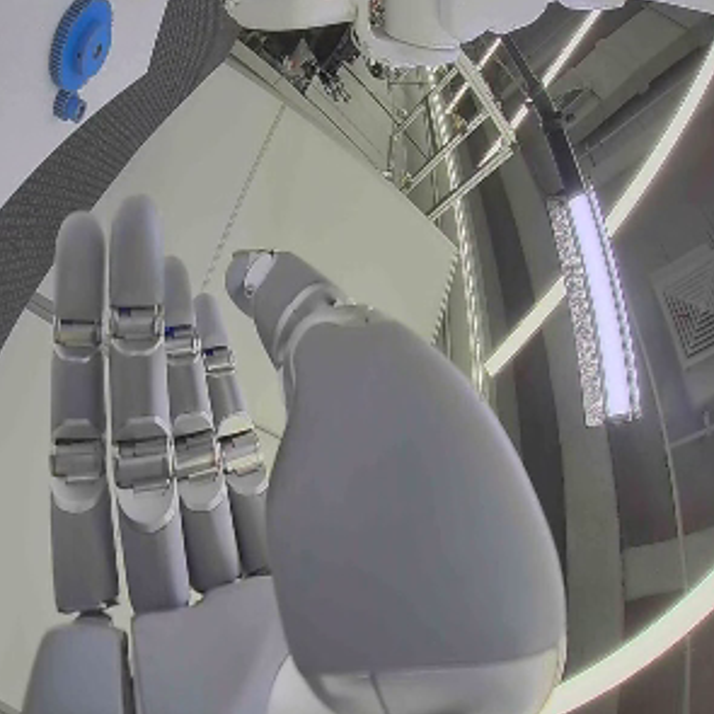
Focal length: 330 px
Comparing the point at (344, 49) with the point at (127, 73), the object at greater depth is the point at (344, 49).
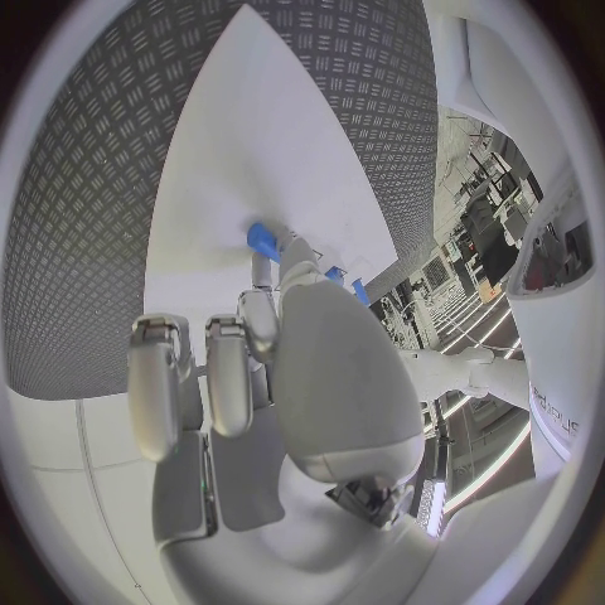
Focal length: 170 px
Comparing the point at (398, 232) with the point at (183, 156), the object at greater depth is the point at (398, 232).
